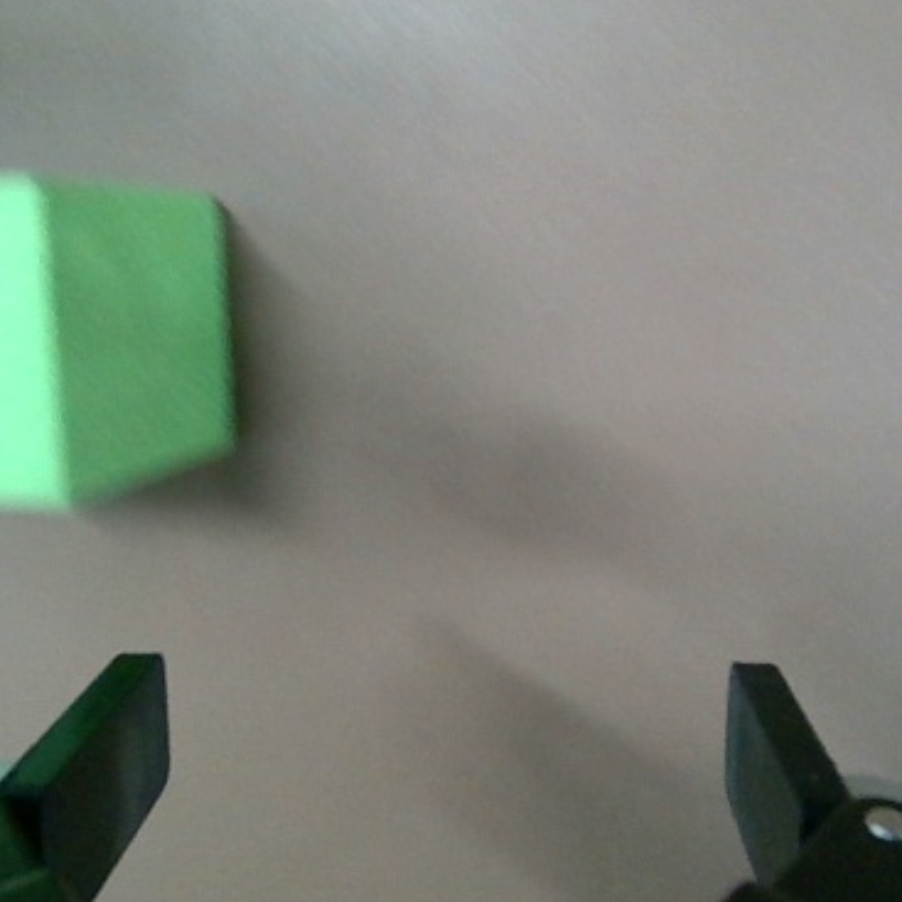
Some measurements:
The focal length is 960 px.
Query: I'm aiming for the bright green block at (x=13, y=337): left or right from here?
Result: left
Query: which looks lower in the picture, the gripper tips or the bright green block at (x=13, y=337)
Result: the gripper tips
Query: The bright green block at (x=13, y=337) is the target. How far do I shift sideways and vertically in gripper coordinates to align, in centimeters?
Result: left: 8.1; up: 6.3
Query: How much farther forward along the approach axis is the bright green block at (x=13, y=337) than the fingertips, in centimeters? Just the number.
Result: 1.6
